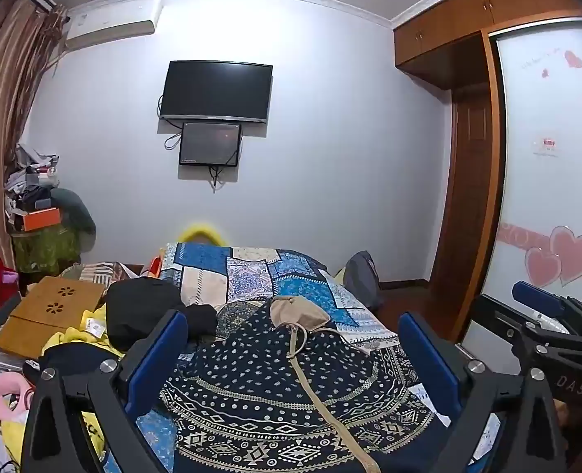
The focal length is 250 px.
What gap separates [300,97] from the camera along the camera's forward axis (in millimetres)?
1594

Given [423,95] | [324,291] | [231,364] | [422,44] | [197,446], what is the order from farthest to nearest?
[423,95], [422,44], [324,291], [231,364], [197,446]

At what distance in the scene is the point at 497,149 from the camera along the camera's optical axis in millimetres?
897

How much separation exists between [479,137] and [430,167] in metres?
0.573

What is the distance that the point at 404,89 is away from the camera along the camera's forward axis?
69.46 inches

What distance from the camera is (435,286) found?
7.016 feet

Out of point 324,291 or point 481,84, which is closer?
point 324,291

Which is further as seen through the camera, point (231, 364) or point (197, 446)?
point (231, 364)

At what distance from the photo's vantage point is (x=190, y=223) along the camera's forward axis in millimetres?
1629

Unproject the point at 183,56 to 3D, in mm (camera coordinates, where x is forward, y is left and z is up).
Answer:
(1308, 750, 1256)

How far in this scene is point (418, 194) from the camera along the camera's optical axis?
2046 millimetres

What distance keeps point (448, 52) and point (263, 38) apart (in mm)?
1327

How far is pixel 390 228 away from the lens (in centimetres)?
204.8

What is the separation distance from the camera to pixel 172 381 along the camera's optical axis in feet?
1.243

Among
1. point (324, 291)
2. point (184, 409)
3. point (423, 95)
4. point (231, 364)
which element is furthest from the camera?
point (423, 95)

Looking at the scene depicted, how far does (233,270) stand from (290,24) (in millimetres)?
1811

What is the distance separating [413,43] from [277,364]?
2.229m

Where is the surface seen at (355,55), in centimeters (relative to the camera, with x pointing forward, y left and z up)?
(159.1, -51.8, 145.7)

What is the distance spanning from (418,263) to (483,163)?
115.2 cm

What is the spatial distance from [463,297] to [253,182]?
1.968 metres

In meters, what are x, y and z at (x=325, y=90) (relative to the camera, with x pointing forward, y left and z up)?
(1.621, -0.252, 1.074)

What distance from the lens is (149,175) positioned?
4.825 ft

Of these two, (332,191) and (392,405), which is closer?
(392,405)
